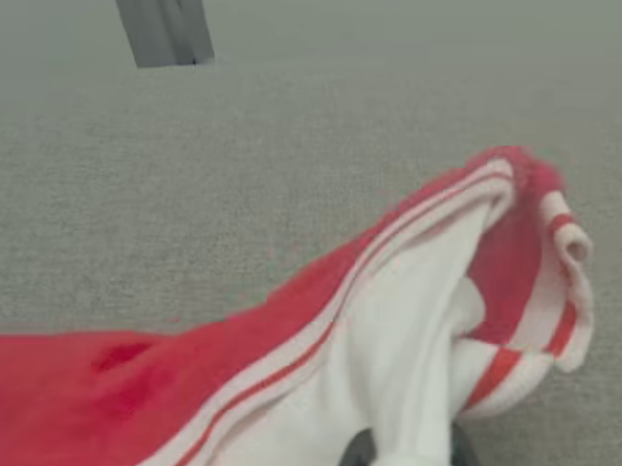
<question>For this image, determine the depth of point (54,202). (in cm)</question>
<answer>Looks like 26.3 centimetres.</answer>
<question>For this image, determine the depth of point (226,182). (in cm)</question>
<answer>Looks like 26.7 centimetres.</answer>
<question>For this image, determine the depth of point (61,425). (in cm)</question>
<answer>Looks like 16.3 centimetres.</answer>
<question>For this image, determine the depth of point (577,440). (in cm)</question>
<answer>Looks like 16.2 centimetres.</answer>
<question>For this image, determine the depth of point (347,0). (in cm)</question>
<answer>Looks like 64.0 centimetres.</answer>
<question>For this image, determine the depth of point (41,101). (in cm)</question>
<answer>Looks like 34.6 centimetres.</answer>
